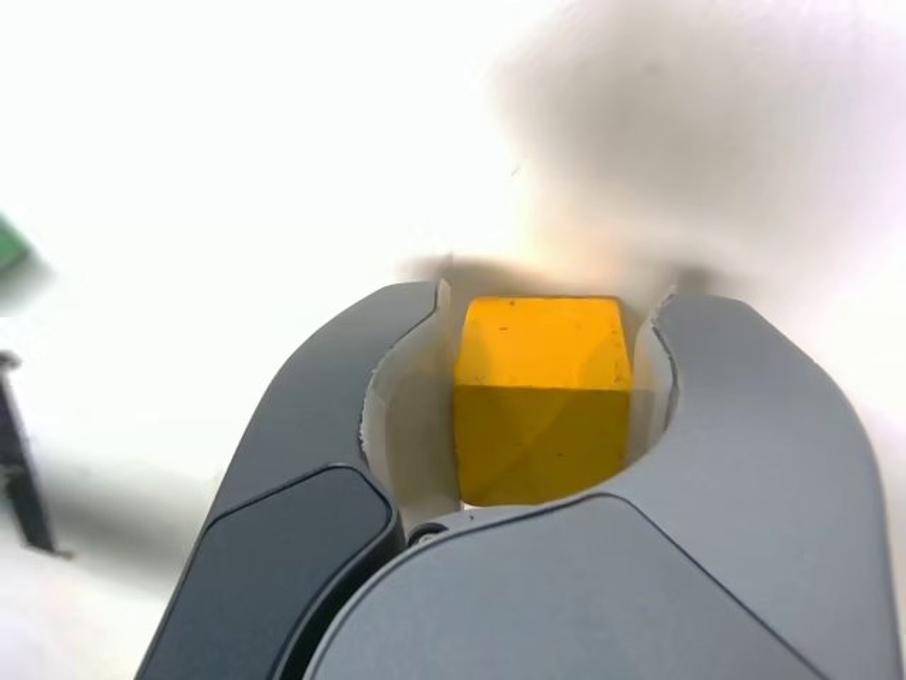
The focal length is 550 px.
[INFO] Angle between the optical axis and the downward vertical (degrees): 34 deg
